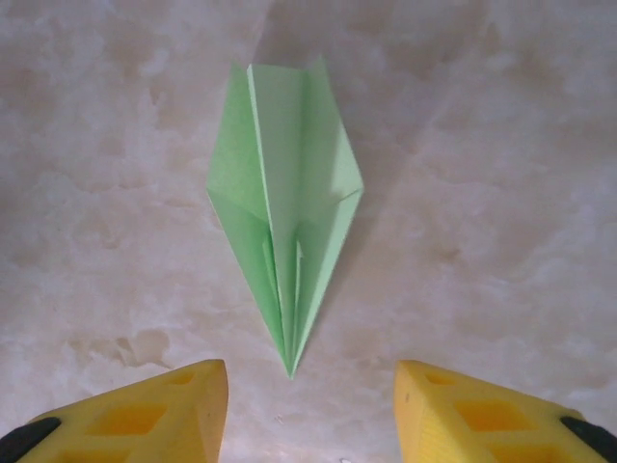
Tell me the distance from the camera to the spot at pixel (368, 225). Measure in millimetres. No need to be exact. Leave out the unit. 252
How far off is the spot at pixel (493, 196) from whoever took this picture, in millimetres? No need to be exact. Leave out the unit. 244
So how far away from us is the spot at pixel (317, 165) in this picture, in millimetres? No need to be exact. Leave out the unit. 251
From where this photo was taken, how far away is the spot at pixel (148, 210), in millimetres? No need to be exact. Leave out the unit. 270
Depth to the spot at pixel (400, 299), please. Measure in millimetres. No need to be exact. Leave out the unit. 248
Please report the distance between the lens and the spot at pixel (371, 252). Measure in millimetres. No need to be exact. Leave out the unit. 251
